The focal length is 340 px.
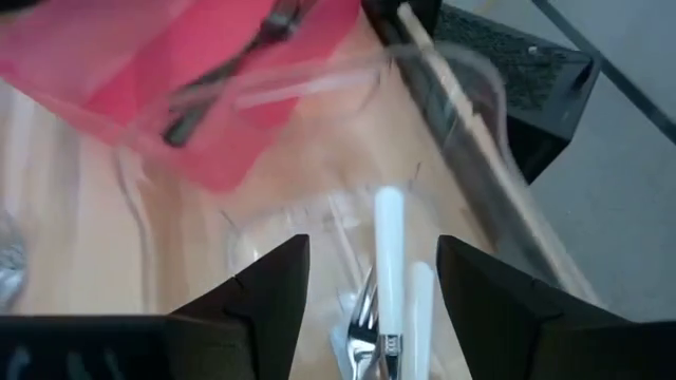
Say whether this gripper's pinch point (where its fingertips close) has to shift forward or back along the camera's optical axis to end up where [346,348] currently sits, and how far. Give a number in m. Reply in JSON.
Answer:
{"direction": "forward", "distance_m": 0.086}

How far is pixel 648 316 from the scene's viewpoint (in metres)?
0.97

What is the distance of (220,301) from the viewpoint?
0.06 meters

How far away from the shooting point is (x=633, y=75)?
143.1 centimetres

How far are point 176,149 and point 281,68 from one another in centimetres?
11.6

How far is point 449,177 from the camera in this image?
24.8 cm

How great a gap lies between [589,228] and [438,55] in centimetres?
111.7

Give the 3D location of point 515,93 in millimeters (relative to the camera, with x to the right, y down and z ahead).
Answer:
(330, -188, 646)

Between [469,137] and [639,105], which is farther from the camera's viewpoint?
[639,105]

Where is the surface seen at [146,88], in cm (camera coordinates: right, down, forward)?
(-17.2, -9.2, 29.8)

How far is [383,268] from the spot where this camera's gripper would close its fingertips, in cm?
8.2

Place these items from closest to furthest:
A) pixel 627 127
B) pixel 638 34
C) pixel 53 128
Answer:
1. pixel 53 128
2. pixel 627 127
3. pixel 638 34

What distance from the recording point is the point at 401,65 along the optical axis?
29.7 cm

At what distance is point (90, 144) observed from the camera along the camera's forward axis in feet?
0.89

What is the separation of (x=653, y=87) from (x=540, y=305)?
188.1 cm

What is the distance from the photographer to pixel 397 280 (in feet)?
0.61

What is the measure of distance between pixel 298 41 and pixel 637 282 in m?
1.24

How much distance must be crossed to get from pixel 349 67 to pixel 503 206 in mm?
177

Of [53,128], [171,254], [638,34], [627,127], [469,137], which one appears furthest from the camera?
[638,34]

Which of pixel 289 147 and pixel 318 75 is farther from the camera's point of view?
pixel 318 75

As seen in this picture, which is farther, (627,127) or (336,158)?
(627,127)

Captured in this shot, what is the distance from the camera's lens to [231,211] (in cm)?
24.1

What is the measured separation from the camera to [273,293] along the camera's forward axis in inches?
2.73

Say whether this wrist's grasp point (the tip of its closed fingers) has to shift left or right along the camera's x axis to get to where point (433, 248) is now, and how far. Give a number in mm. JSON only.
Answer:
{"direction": "right", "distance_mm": 49}

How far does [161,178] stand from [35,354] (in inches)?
9.66

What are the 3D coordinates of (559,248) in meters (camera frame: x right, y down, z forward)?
(0.131, 0.034, 0.205)

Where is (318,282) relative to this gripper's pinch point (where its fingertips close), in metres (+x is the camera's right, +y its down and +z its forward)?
(-0.025, 0.038, 0.107)
